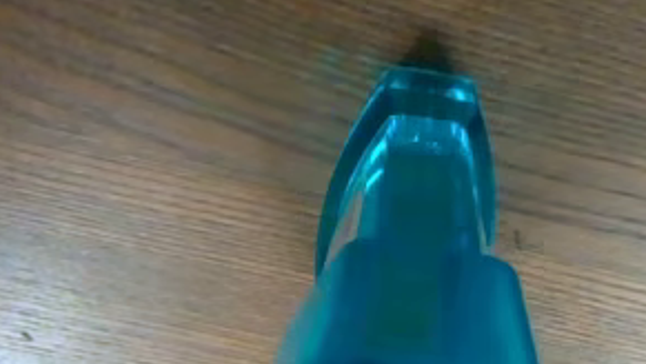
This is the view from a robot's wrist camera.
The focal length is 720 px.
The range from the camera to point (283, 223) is 202 mm.
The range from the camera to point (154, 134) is 198 mm.
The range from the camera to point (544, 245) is 192 mm.
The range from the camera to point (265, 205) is 201 mm.
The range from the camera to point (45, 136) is 204 mm.
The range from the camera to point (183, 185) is 202 mm.
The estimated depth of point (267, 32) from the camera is 184 mm.
